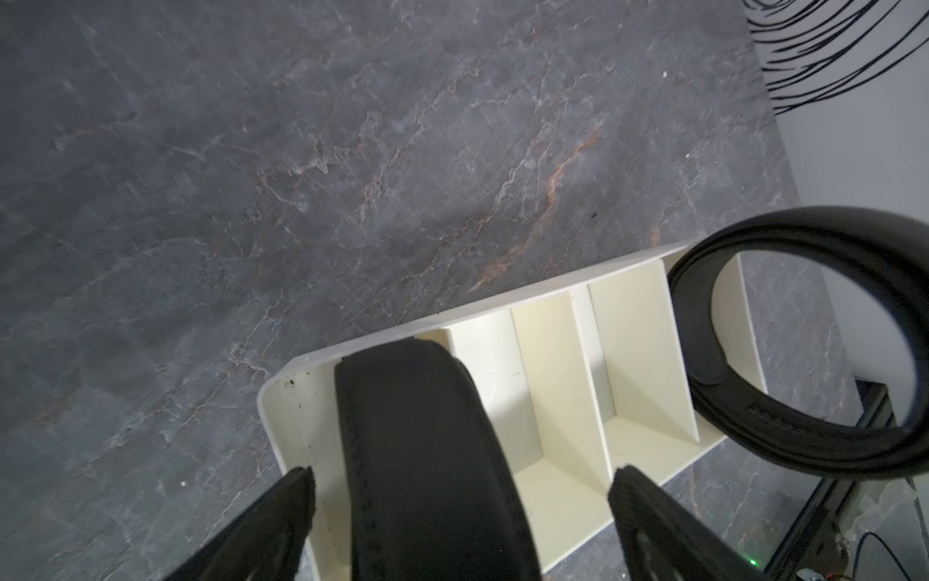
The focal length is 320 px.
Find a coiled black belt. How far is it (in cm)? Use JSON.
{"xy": [769, 428], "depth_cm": 18.9}
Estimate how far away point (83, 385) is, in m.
0.15
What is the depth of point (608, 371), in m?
0.26
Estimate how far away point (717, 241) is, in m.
0.19
